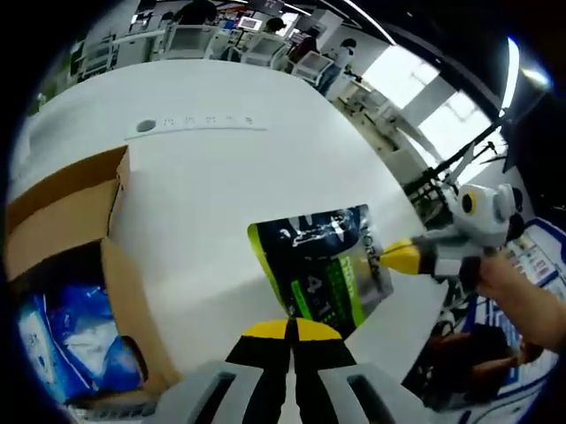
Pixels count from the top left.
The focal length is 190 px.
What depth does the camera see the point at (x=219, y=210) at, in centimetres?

22.3 cm

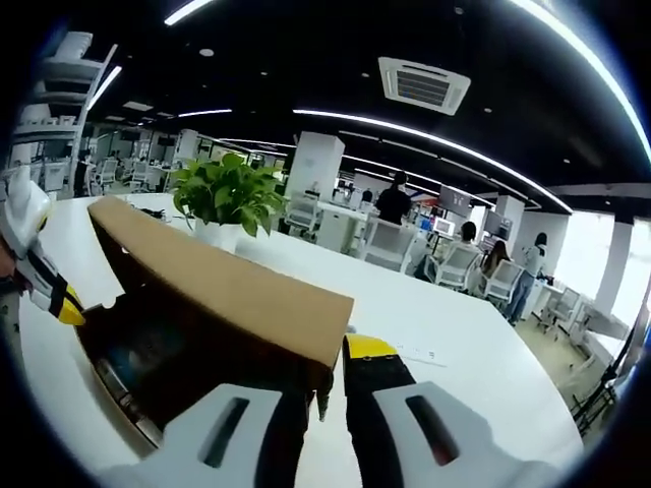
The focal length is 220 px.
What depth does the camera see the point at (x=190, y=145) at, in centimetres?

495.8 cm

